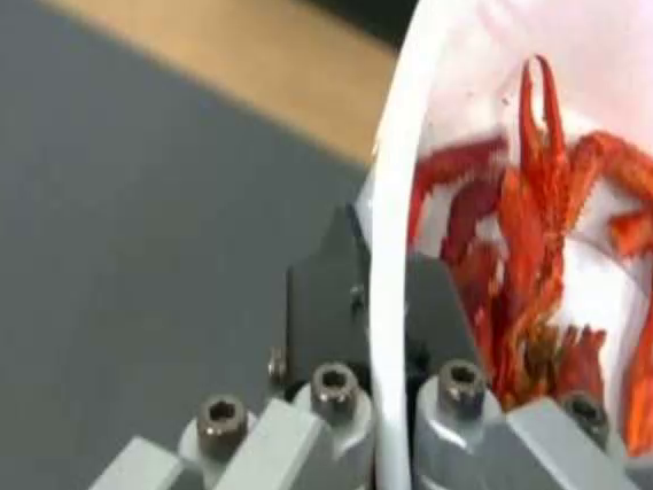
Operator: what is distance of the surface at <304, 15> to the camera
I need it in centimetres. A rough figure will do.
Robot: 55cm.
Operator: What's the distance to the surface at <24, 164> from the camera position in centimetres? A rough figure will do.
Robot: 38cm.
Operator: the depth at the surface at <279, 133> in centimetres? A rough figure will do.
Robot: 47cm.
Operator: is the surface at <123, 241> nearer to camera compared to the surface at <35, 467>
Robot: No.
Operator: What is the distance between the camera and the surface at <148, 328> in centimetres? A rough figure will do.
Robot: 37cm.
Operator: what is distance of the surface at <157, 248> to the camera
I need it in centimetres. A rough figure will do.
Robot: 39cm.
